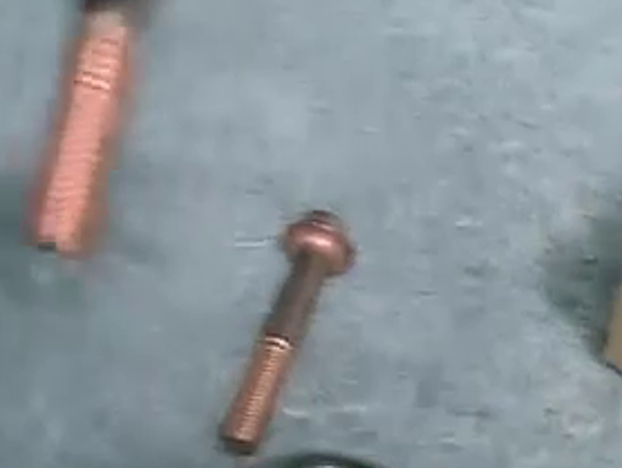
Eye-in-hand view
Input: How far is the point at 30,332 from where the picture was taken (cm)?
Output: That's 26.9 centimeters.
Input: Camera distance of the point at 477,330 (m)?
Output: Depth: 0.268 meters.
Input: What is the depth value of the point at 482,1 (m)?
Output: Approximately 0.403 meters.
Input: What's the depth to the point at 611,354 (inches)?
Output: About 9.9 inches from the camera.
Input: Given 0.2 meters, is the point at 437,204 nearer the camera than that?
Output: No
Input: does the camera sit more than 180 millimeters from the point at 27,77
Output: Yes
